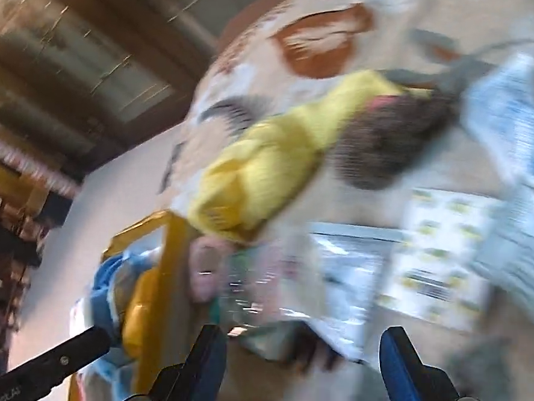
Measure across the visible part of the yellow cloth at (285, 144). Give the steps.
Actual size ≈ 5.4 cm
Edges: (262, 121), (312, 172)
Size in pixels = sqrt((312 - 262)^2 + (172 - 121)^2) = 71 px
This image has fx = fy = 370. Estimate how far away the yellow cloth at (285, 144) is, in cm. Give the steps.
Distance from the camera = focal length * actual size / size in pixels = 370 * 5.4 / 71 = 28.1 cm
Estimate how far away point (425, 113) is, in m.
0.212
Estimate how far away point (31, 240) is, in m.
2.498
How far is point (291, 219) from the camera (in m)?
0.284
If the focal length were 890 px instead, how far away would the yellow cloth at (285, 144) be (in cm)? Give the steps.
Distance from the camera = focal length * actual size / size in pixels = 890 * 5.4 / 71 = 67.7 cm
